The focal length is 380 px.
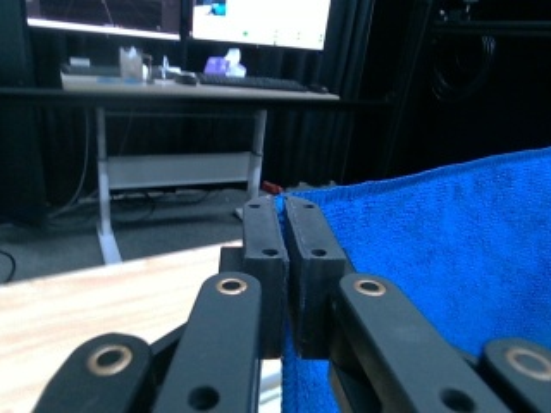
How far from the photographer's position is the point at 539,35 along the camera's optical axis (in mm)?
1106

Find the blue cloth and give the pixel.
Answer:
(479, 258)

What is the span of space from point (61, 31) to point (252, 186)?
105.2 centimetres

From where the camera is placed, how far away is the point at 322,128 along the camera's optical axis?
2.569 meters

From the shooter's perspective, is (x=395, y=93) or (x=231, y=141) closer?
(x=395, y=93)

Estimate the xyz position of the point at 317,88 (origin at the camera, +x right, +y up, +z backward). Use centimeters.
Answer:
(16.8, 48.0, -154.3)

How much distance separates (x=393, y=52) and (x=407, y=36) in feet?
0.214

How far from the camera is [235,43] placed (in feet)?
5.246

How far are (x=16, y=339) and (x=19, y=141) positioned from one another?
3.983 ft

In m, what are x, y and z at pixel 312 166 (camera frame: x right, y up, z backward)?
(0.252, 0.284, -2.660)

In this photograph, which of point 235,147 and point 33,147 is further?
point 235,147

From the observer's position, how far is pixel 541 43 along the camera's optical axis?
3.903ft

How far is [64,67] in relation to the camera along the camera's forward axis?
118.8cm

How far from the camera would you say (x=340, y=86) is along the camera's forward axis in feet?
8.362

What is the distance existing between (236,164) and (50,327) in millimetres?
1551

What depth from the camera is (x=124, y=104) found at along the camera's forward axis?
3.193 ft

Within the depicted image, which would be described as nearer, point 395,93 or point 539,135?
point 539,135

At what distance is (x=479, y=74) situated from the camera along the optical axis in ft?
4.385
